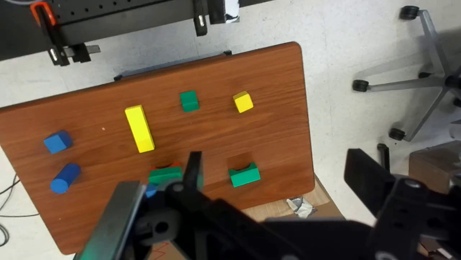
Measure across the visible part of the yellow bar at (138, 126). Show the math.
Actual size ≈ 9.0 cm
Opposite edges: (132, 107), (147, 151)
Size in pixels = √((147 − 132)² + (151 − 107)²) = 46 px
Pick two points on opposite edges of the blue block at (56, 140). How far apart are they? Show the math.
Actual size ≈ 3.3 cm
Opposite edges: (54, 133), (61, 150)
Size in pixels = √((61 − 54)² + (150 − 133)²) = 18 px
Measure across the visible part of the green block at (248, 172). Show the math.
Actual size ≈ 6.1 cm
Opposite edges: (231, 178), (258, 170)
Size in pixels = √((258 − 231)² + (178 − 170)²) = 28 px
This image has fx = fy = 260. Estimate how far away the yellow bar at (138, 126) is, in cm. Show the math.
Depth = focal length × actual size / size in pixels = 260 × 9.0 / 46 = 50.9 cm
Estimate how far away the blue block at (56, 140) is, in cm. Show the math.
Depth = focal length × actual size / size in pixels = 260 × 3.3 / 18 = 47.7 cm
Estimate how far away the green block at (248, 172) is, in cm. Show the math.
Depth = focal length × actual size / size in pixels = 260 × 6.1 / 28 = 56.6 cm
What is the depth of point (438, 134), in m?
1.606
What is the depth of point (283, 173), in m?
0.608
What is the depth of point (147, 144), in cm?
51.3
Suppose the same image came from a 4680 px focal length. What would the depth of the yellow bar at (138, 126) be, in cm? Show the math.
Depth = focal length × actual size / size in pixels = 4680 × 9.0 / 46 = 915.7 cm
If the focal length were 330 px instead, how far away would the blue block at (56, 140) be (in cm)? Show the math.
Depth = focal length × actual size / size in pixels = 330 × 3.3 / 18 = 60.5 cm
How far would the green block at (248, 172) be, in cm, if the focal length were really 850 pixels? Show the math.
Depth = focal length × actual size / size in pixels = 850 × 6.1 / 28 = 185.2 cm
